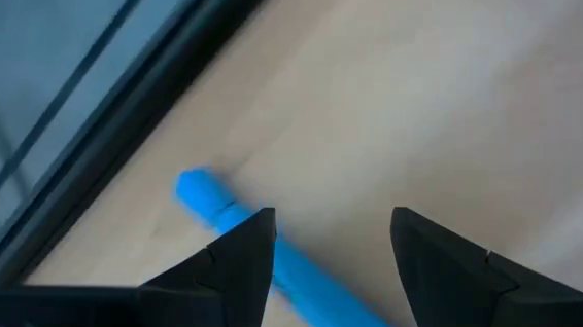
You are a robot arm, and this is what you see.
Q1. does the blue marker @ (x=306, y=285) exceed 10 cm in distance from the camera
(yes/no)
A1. Yes

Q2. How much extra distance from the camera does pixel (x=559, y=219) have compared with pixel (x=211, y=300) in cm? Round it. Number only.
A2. 4

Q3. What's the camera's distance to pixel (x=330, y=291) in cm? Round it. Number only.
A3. 12

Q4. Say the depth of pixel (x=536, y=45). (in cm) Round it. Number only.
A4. 12

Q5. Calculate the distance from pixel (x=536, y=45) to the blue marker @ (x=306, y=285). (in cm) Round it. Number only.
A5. 12

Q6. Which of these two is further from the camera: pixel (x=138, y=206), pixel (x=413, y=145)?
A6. pixel (x=138, y=206)

